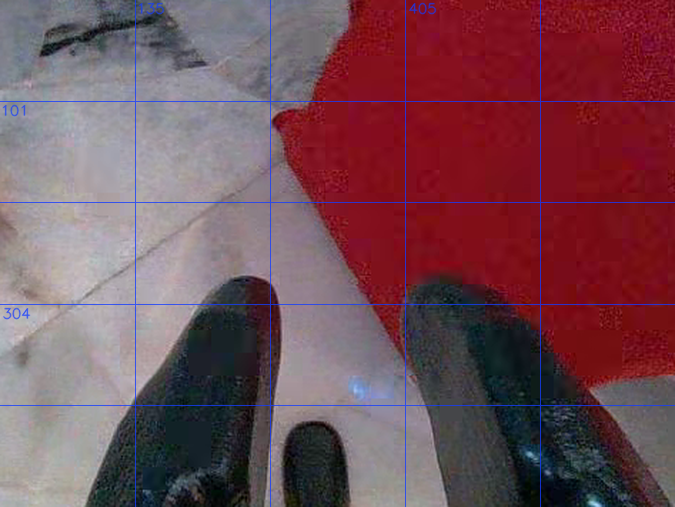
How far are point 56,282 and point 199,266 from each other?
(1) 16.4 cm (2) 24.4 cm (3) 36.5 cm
(1) 16.4 cm

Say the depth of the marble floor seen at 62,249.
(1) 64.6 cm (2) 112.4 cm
(1) 64.6 cm

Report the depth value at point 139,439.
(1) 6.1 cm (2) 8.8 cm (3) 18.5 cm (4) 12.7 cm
(1) 6.1 cm

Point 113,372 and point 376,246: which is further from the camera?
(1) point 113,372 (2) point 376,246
(1) point 113,372

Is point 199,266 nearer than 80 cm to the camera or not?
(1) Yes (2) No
(1) Yes

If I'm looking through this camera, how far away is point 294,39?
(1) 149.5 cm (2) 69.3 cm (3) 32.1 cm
(2) 69.3 cm

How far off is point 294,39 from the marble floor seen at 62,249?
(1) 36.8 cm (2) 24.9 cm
(1) 36.8 cm

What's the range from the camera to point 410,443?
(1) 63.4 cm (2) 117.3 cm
(1) 63.4 cm

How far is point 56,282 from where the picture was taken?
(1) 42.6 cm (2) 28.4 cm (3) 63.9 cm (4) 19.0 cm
(3) 63.9 cm

